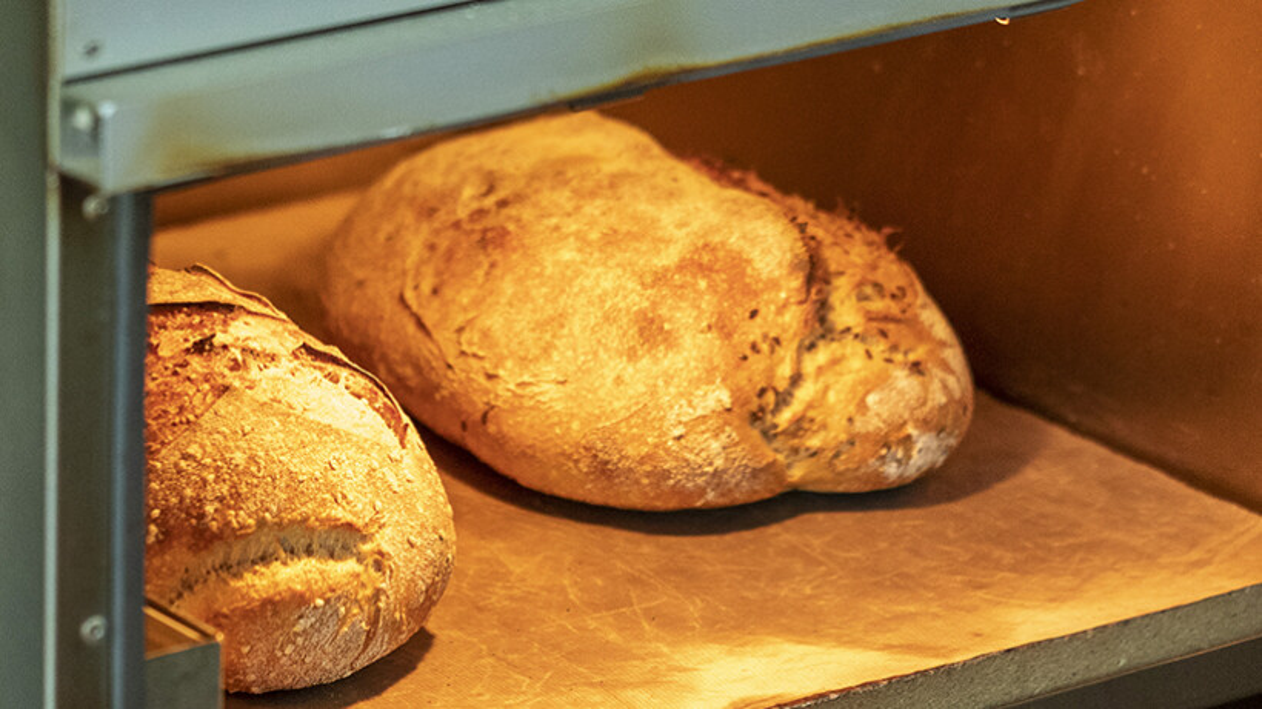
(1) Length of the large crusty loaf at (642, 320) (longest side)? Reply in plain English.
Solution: 300 mm, roughly.
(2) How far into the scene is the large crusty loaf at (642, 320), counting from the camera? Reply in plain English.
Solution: Depth: 1036 mm.
